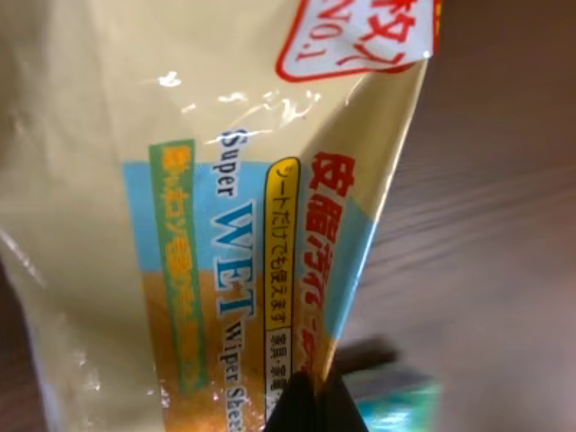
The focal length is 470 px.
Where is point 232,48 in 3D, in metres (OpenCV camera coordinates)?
(-0.019, -0.059, 0.168)

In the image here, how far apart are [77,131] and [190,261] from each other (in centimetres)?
5.8

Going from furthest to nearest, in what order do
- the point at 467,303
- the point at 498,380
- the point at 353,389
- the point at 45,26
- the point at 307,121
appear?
1. the point at 498,380
2. the point at 467,303
3. the point at 353,389
4. the point at 307,121
5. the point at 45,26

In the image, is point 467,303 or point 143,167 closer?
point 143,167

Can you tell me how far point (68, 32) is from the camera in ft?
0.49

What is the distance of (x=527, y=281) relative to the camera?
0.31 m

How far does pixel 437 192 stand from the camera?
0.25 m

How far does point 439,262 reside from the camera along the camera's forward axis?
26.2 cm

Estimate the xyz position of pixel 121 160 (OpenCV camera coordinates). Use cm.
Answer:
(-5.7, -1.9, 16.5)

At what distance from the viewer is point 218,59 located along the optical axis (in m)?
0.17

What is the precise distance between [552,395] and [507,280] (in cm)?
15.9

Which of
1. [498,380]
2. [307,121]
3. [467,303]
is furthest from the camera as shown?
[498,380]

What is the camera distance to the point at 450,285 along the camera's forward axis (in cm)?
27.2

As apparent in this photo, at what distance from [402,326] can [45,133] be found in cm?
20.0

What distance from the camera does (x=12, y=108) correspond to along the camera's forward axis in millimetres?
150

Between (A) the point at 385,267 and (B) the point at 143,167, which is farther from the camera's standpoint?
(A) the point at 385,267

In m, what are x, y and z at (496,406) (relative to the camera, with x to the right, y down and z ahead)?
(0.158, 0.145, 0.339)

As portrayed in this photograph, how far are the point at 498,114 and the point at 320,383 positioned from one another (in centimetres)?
21.9

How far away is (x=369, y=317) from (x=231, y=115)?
0.14 meters

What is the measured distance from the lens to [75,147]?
0.521 feet

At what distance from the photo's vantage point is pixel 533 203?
290 millimetres

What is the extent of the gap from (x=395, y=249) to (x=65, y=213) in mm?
155

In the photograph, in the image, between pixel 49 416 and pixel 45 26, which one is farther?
pixel 49 416
